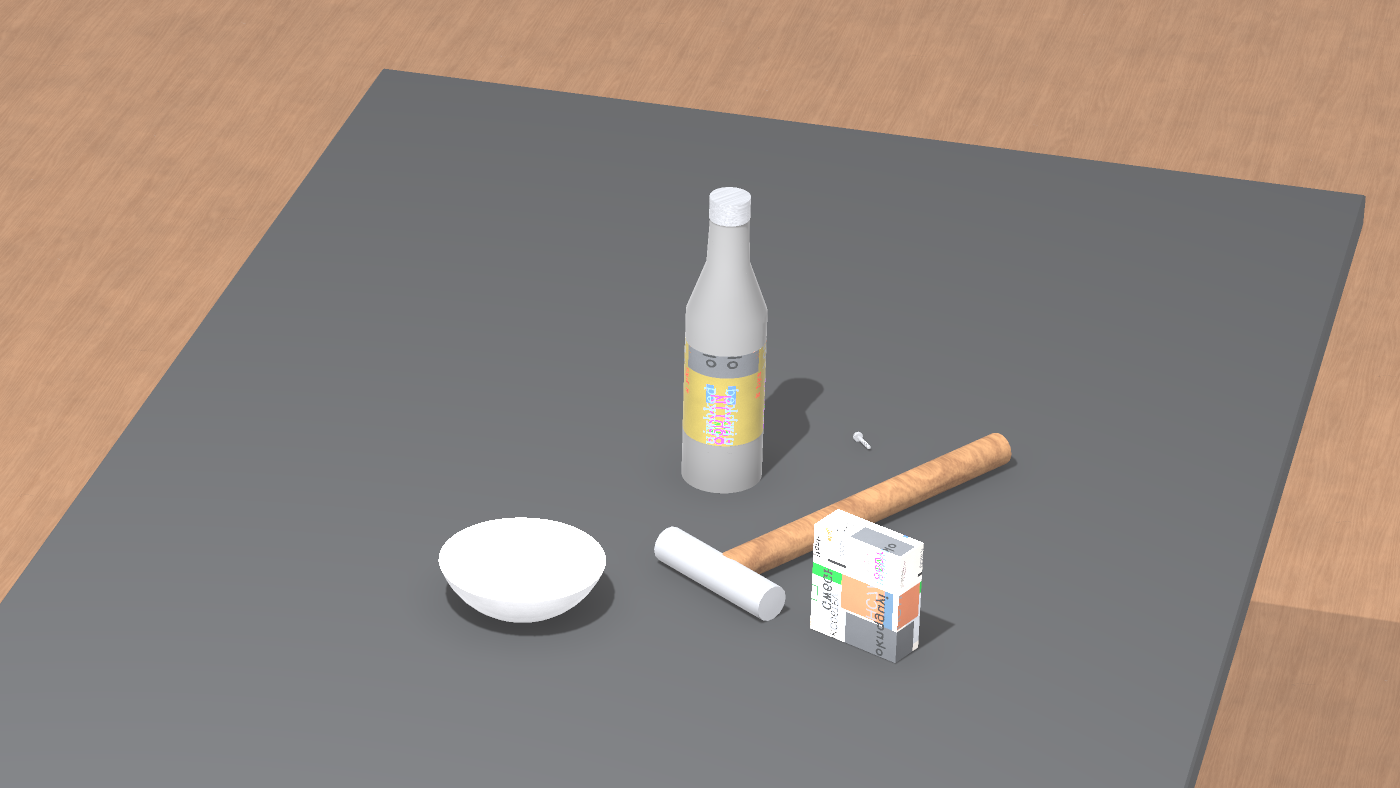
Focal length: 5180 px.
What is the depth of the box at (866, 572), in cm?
376.4
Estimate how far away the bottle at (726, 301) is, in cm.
402.5
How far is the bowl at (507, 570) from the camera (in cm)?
367.7
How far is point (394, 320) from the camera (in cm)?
406.8
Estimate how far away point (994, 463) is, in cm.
386.7
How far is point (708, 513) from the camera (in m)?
3.814
